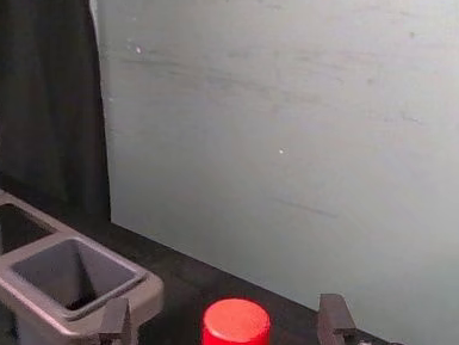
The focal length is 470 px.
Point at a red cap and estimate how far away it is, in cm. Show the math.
Location: (236, 325)
Endpoints: (203, 339), (269, 341)
Span in the image = sqrt((269 - 203)**2 + (341 - 339)**2) = 66 px
True span ~ 2.8 cm
Distance = focal length * true span / span in the image = 470 * 2.8 / 66 = 19.9 cm
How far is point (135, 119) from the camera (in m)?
0.977
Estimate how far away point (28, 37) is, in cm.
91.5
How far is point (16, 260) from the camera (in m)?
0.261
